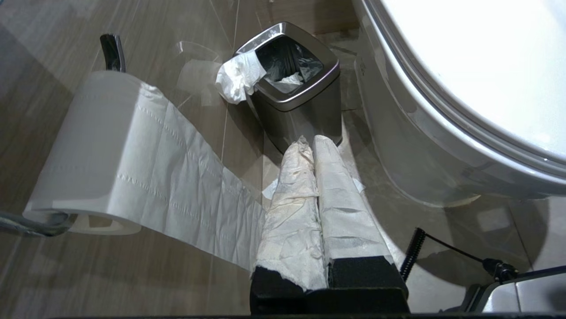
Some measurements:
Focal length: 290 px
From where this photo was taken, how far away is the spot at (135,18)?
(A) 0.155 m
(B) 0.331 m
(B) 0.331 m
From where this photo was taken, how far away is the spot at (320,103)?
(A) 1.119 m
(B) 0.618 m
(B) 0.618 m
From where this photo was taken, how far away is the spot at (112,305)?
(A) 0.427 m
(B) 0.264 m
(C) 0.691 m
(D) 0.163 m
(B) 0.264 m
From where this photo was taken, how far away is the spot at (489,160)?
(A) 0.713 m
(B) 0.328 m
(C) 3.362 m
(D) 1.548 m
(B) 0.328 m
